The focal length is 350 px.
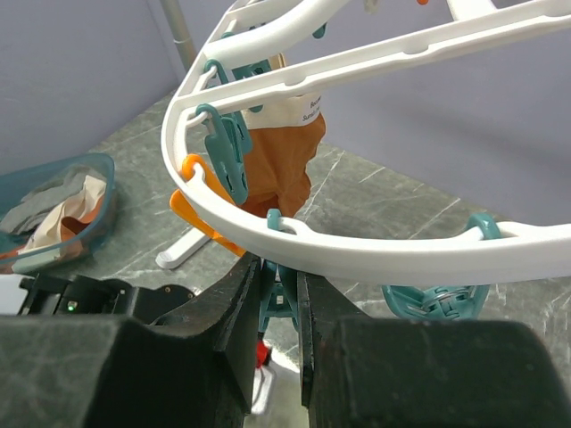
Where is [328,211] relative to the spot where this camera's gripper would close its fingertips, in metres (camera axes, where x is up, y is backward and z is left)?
(0.019, -0.494, -0.072)

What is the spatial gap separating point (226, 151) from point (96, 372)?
0.172 metres

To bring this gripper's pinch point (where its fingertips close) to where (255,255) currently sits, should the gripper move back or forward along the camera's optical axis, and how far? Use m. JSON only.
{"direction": "back", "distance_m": 0.019}

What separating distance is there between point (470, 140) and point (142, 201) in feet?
2.032

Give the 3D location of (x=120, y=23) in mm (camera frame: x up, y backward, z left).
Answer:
(437, -803, 397)

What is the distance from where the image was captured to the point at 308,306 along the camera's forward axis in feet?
0.283

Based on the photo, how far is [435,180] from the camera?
63.9cm

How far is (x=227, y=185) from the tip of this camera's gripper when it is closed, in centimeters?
6.5

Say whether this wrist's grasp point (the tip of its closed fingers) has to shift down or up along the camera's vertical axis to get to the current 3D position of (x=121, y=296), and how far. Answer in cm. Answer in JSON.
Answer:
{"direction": "down", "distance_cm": 5.9}

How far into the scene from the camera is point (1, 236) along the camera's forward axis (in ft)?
2.273

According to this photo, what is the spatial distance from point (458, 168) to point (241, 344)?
599 millimetres

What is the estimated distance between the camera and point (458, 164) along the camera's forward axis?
0.587 meters

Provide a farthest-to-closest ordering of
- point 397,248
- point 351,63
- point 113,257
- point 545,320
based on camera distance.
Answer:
point 113,257 → point 545,320 → point 351,63 → point 397,248

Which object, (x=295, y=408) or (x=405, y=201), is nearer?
(x=295, y=408)

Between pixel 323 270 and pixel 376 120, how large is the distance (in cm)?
57.9

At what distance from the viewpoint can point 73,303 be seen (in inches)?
12.52

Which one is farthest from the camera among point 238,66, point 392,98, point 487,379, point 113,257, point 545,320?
point 113,257

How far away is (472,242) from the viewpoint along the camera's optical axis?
9.5 centimetres

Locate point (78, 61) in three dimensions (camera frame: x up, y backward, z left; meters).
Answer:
(0.333, -0.769, 0.473)

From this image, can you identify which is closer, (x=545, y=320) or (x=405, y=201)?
(x=545, y=320)

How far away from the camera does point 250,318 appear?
3.77 inches

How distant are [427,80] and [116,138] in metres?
0.722

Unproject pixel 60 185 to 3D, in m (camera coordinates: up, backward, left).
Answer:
(0.054, -0.724, 0.484)

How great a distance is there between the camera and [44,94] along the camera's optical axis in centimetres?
74.3

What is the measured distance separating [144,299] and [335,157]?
51.4 centimetres

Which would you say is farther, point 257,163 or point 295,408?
point 295,408

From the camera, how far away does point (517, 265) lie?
0.313 ft
